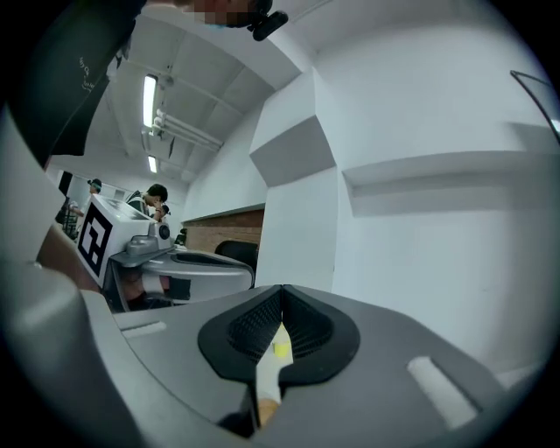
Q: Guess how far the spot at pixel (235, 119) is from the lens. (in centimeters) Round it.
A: roughly 208cm
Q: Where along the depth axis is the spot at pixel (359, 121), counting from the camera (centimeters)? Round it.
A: roughly 45cm
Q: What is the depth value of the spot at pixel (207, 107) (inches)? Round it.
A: roughly 70in
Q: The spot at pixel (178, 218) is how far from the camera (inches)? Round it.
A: roughly 173in
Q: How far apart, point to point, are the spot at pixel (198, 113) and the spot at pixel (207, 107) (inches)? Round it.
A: roughly 11in
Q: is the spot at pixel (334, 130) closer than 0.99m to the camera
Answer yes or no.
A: yes
